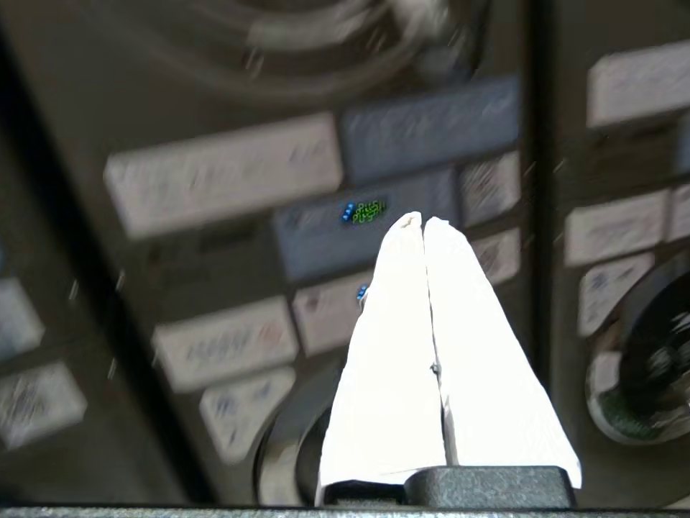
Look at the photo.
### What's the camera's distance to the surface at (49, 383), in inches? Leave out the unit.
26.7

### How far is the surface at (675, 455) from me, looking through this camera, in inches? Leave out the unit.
44.8

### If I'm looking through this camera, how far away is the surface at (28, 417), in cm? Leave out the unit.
68.4

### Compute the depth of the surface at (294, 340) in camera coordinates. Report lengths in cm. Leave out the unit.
74.3

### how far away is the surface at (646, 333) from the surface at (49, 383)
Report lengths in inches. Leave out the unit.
42.8

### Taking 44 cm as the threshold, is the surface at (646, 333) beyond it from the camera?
Yes

